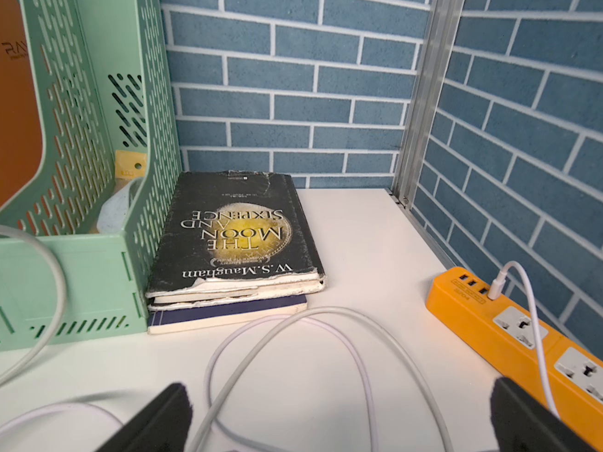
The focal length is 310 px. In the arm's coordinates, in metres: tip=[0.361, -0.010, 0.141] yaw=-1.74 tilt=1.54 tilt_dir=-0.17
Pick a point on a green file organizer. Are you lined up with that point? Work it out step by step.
Green file organizer: at (5, 293)
Spot straight below the gripper: below the picture
Gap right in the picture ~ -0.218 m
Gap up in the picture ~ 0.099 m
Picture right, in the arm's axes = (cos(yaw), sin(yaw)) = (cos(-1.74), sin(-1.74)) = (-0.168, -0.986)
Picture up, in the arm's axes = (-sin(yaw), cos(yaw)) = (0.986, -0.168)
Move = gap right * picture right + gap up * picture up = -0.218 * (-0.168, -0.986) + 0.099 * (0.986, -0.168) = (0.134, 0.198) m
New position = tip + move = (0.361, -0.010) + (0.134, 0.198) = (0.495, 0.188) m
Length of the move = sqrt(0.134**2 + 0.198**2) = 0.239 m
Lined up (within 0.02 m)? 0.239 >= 0.02, so no
